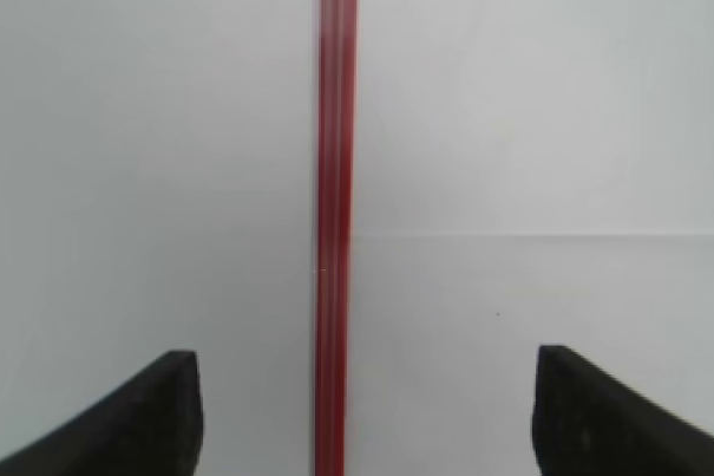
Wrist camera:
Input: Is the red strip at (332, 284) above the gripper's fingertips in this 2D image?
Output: Yes.
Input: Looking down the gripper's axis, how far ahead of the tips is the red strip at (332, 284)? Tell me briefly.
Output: The red strip at (332, 284): 7 centimeters.
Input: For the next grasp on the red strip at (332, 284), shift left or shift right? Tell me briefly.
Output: The answer is left.
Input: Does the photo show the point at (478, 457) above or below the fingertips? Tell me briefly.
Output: The point at (478, 457) appears below the fingertips in the photo.
